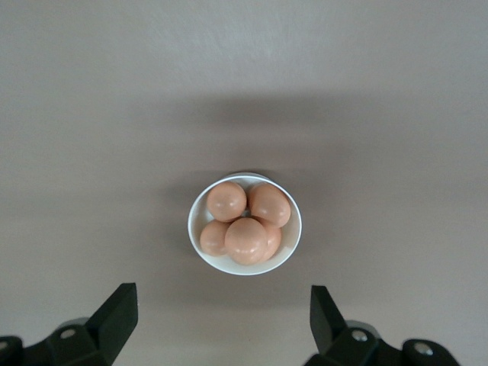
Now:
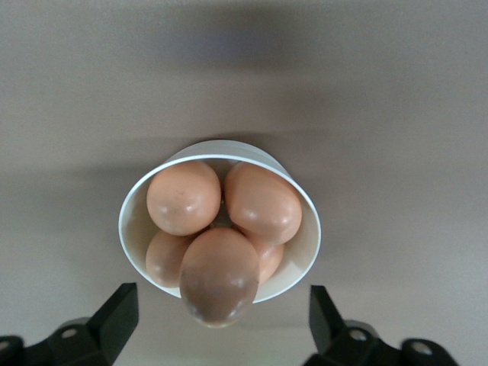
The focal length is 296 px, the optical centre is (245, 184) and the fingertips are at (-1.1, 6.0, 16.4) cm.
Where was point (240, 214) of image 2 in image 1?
[257, 210]
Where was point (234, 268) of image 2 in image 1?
[254, 235]
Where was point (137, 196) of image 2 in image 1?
[201, 200]
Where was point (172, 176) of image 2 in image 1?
[222, 188]
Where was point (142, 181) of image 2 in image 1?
[206, 191]
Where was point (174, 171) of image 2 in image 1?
[223, 185]
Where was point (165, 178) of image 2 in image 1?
[218, 188]
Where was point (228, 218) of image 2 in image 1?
[250, 213]
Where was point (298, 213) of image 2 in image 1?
[288, 210]
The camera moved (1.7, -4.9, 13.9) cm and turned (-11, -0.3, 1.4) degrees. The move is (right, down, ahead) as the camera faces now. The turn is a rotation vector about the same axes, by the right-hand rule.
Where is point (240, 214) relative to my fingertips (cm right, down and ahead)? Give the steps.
Match in image 1: (257, 210)
Lens distortion: small
Without the rotation = (257, 210) rotated by (11, 0.3, -1.4) degrees = (259, 153)
Shift in y = 153 - 214 = -61 px
Pixels from centre = 153 - 184 = -31 px
Depth = (focal length * move down - pixels from centre * move ahead) / shift = (296 * (-4.9) - (-31) * 13.9) / (-61) = (-1450.4 - (-430.9)) / (-61) = -1019.5 / (-61) = 16.7 cm
Right of the camera = (x - centre x) * depth / focal length = (240 - 245) * 16.7 / 296 = -0.3 cm
Down from the camera = (y - centre y) * depth / focal length = (214 - 184) * 16.7 / 296 = 1.7 cm
From the fingertips = (right, down, depth) - fingertips = (-0.3, 1.7, 16.7) - (-1.1, 6.0, 16.4) = (0.8, -4.3, 0.3) cm
Is that point where the fingertips would close? no
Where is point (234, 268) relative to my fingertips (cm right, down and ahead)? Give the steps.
Match in image 1: (254, 235)
Lens distortion: small
Without the rotation = (254, 235) rotated by (11, 0.3, -1.4) degrees = (256, 177)
Shift in y = 177 - 268 = -91 px
Pixels from centre = 177 - 184 = -7 px
Depth = (focal length * move down - pixels from centre * move ahead) / shift = (296 * (-4.9) - (-7) * 13.9) / (-91) = (-1450.4 - (-97.3)) / (-91) = -1353.1 / (-91) = 14.9 cm
Right of the camera = (x - centre x) * depth / focal length = (234 - 245) * 14.9 / 296 = -0.6 cm
Down from the camera = (y - centre y) * depth / focal length = (268 - 184) * 14.9 / 296 = 4.2 cm
From the fingertips = (right, down, depth) - fingertips = (-0.6, 4.2, 14.9) - (-1.1, 6.0, 16.4) = (0.5, -1.8, -1.5) cm
Is that point where the fingertips would close? no
